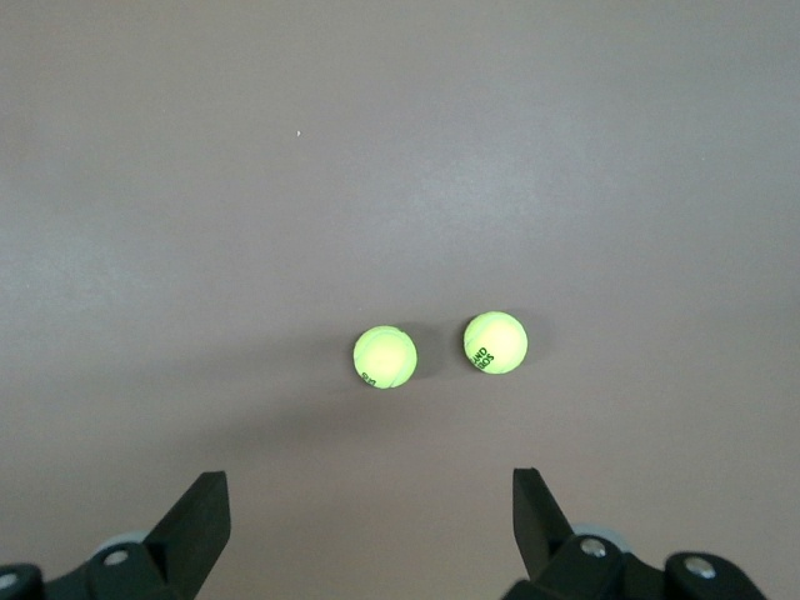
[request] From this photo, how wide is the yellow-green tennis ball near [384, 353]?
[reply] I'd put it at 7 cm.
